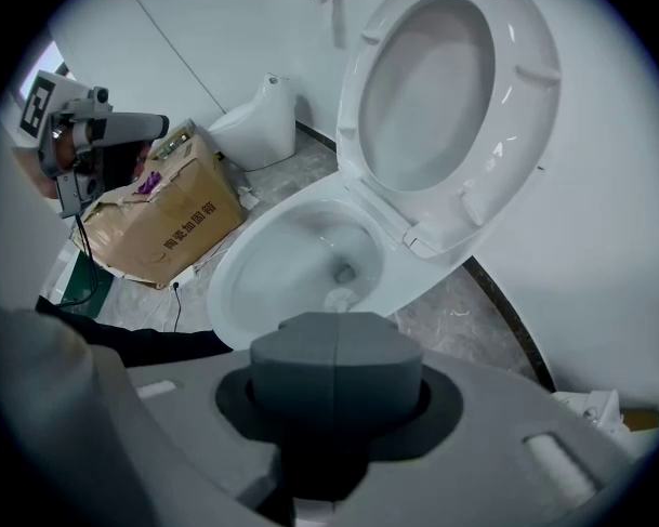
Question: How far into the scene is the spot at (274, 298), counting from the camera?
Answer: 463 millimetres

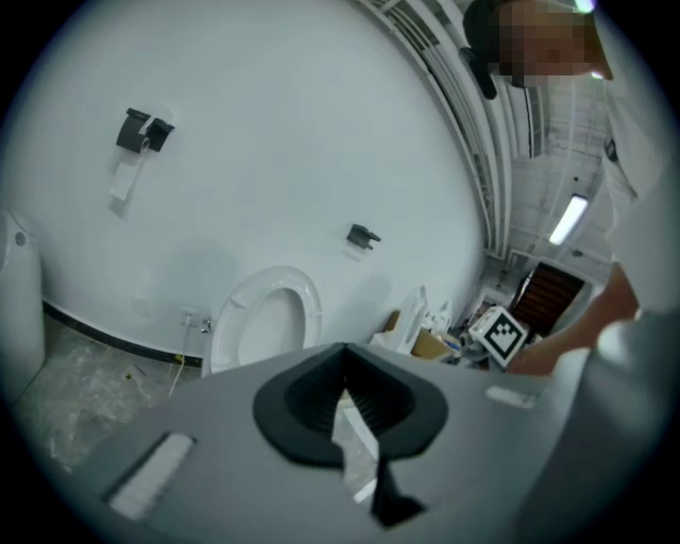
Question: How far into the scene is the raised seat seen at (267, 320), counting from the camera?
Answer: 489 millimetres

